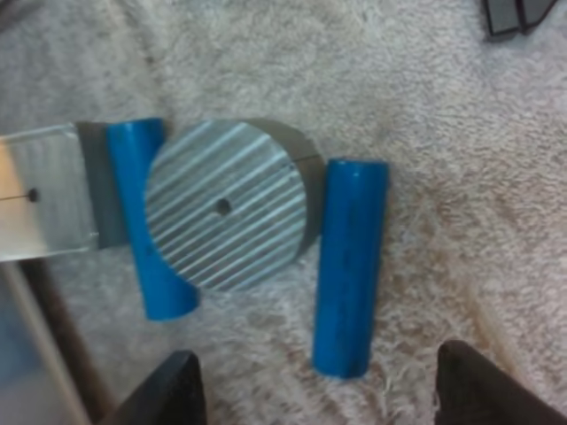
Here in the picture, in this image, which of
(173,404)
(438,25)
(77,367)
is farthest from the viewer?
(77,367)

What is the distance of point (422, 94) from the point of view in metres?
0.16

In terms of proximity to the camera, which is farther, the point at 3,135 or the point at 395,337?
the point at 3,135

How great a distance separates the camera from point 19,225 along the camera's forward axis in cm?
17.1

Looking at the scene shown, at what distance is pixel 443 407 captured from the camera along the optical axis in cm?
9.9

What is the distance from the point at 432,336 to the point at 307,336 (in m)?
0.04

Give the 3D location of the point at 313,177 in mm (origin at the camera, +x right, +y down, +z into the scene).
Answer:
(5, -13, 153)

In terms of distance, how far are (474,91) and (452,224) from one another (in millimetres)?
38

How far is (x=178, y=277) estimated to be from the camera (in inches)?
6.92

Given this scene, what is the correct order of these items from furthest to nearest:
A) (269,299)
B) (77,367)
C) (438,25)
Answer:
(77,367)
(269,299)
(438,25)

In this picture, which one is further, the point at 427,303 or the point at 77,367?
the point at 77,367

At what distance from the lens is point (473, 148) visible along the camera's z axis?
0.16 metres

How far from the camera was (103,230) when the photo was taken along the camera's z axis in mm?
167

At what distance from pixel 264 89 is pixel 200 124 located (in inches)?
1.24

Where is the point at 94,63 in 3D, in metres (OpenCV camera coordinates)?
(-0.069, -0.055, 0.186)

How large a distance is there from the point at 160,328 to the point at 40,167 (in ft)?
0.23

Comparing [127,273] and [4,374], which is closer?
[4,374]

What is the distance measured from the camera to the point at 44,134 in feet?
0.53

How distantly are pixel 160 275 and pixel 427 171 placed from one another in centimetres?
9.0

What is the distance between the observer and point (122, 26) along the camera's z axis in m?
0.18

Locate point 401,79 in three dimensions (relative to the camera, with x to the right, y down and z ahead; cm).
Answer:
(3.1, -4.2, 15.8)

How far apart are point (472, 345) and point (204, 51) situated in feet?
0.41

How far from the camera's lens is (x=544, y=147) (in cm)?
15.0
